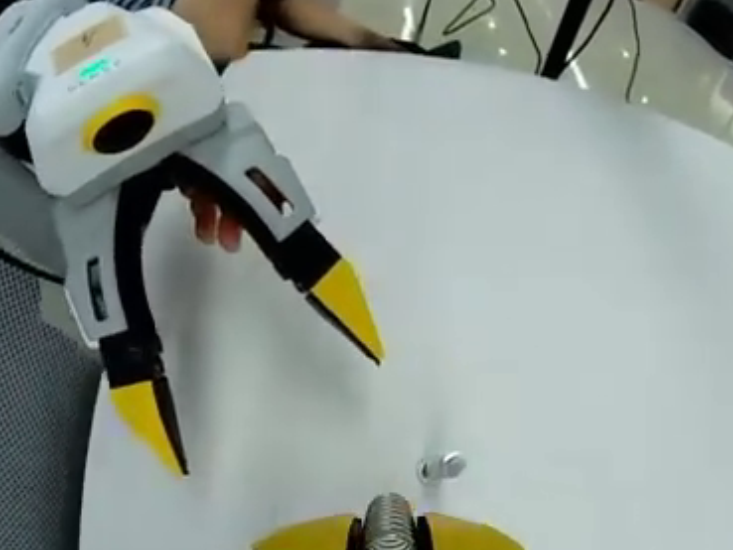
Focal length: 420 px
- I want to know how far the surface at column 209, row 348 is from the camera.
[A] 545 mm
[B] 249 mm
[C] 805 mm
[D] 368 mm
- [B] 249 mm
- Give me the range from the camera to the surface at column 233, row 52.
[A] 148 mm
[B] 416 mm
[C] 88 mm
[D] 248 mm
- [B] 416 mm
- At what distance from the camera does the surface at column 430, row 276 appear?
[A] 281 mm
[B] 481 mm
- [A] 281 mm
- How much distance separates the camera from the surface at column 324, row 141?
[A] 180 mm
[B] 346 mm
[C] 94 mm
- [B] 346 mm
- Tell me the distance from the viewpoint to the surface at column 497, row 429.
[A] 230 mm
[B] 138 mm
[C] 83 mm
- [A] 230 mm
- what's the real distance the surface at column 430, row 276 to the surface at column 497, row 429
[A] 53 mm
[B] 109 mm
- [B] 109 mm
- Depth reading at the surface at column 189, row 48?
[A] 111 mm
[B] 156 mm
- [A] 111 mm
